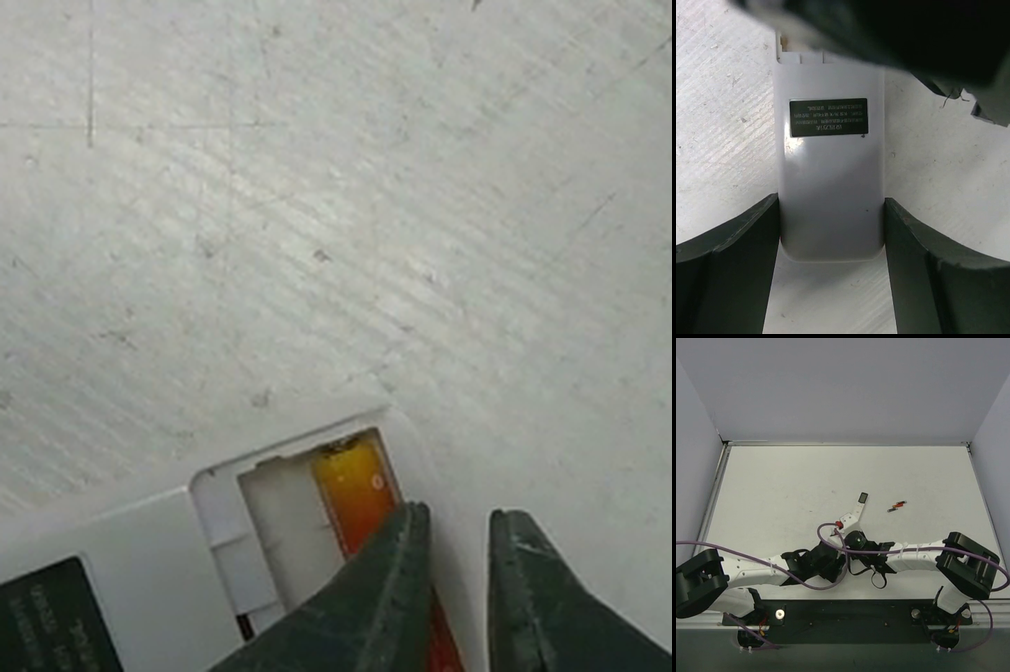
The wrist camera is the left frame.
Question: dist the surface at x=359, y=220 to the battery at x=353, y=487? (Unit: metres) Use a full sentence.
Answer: The actual distance between the surface at x=359, y=220 and the battery at x=353, y=487 is close to 0.043 m.

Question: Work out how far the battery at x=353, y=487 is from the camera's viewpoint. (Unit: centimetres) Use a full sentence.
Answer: Along the camera's viewing axis, the battery at x=353, y=487 is 15.4 cm out.

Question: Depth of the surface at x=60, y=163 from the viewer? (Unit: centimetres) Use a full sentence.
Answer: From the lens, the surface at x=60, y=163 is about 16.8 cm away.

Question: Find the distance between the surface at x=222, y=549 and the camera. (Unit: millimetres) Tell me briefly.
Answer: The surface at x=222, y=549 sits 147 mm from the camera.

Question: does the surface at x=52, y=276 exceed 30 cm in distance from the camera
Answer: No.

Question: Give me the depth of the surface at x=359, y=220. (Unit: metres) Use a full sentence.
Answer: The camera sees the surface at x=359, y=220 at a depth of 0.166 m.

